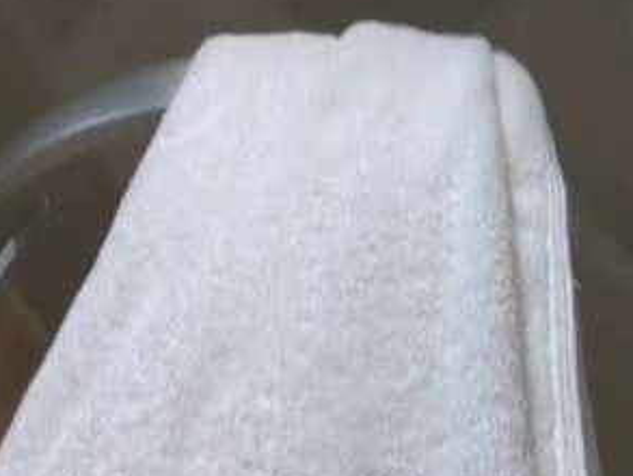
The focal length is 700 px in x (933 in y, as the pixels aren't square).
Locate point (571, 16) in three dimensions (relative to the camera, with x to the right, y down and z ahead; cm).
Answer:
(27.7, -18.4, 84.0)

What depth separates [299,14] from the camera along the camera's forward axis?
2.883 ft

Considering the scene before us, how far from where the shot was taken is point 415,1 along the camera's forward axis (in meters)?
0.856

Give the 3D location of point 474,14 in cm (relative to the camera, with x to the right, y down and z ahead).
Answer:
(17.6, -19.2, 85.3)

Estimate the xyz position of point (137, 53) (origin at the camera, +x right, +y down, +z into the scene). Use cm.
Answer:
(-24.1, -18.6, 92.2)

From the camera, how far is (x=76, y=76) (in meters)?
0.950

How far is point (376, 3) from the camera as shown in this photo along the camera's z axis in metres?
0.862

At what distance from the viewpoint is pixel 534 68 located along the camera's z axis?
864 millimetres

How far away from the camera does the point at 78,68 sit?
0.950m

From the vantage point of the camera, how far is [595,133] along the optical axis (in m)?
0.885

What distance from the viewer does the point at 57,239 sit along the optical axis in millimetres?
1040

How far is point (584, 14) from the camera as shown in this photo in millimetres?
836
